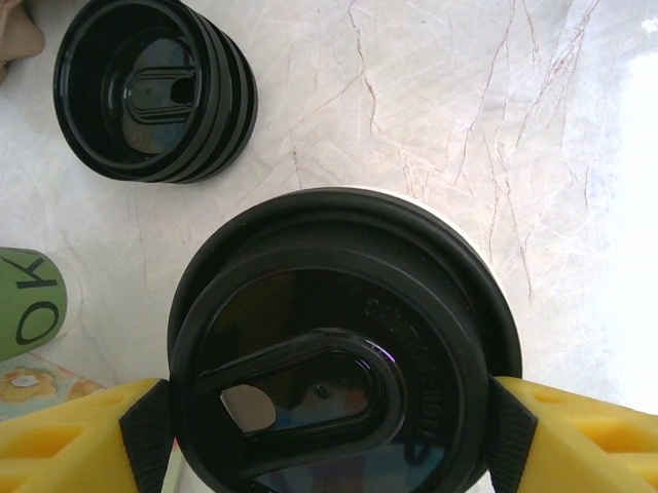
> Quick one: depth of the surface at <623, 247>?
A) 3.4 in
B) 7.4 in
B) 7.4 in
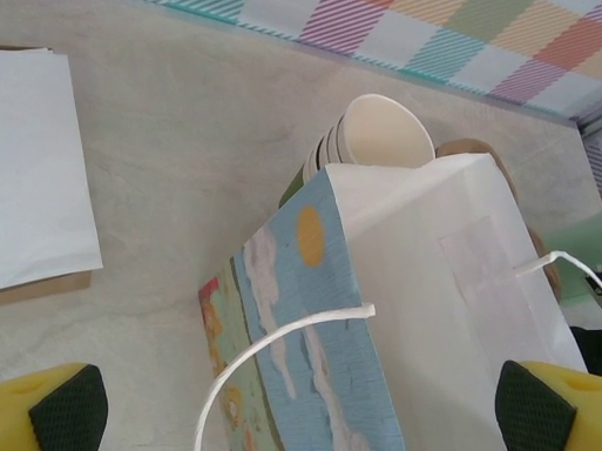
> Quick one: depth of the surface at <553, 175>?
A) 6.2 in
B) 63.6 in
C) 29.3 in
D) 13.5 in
C) 29.3 in
